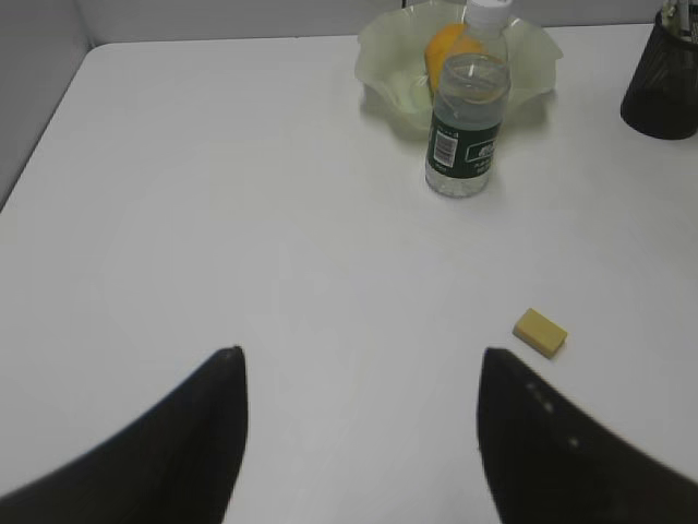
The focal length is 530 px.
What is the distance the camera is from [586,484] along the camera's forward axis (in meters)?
0.070

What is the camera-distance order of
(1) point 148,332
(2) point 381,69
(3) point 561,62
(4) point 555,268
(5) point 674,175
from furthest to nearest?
(3) point 561,62 > (2) point 381,69 > (5) point 674,175 > (4) point 555,268 > (1) point 148,332

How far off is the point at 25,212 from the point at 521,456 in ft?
1.663

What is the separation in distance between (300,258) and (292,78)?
0.274 meters

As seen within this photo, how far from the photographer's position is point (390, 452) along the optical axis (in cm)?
33.5

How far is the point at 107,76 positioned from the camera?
630 millimetres

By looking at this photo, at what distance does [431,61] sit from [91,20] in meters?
0.416

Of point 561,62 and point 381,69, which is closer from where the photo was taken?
point 381,69

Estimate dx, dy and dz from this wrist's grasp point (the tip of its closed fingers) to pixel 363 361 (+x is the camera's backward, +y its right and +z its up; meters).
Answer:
(-0.258, 0.008, -0.048)

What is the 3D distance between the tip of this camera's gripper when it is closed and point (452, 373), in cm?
26.5

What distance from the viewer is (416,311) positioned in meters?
0.404

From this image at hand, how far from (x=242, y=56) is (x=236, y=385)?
0.617 m

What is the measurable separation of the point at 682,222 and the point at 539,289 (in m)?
0.155

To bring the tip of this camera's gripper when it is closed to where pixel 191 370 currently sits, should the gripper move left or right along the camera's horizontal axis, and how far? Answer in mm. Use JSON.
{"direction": "left", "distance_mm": 112}

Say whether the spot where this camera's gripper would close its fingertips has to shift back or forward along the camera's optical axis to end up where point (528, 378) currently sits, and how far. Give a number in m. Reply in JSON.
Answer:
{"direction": "back", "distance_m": 0.019}

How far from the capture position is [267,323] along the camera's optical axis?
39.9cm

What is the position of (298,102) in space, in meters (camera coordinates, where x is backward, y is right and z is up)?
(-0.592, -0.056, 0.156)

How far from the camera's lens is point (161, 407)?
0.091 m

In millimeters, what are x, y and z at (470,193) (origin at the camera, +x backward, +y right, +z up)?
(-482, 109, 45)

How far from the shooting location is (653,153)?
52.4cm

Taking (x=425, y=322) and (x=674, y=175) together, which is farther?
(x=674, y=175)

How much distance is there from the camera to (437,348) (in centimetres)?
38.3

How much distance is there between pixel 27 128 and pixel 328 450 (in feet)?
1.429

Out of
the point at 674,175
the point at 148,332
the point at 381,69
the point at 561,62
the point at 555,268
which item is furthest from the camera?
the point at 561,62

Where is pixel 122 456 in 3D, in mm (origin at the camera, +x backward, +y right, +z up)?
(-76, -32, -30)

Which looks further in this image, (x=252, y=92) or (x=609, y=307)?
(x=252, y=92)

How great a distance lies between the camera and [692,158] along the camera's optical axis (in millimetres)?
518
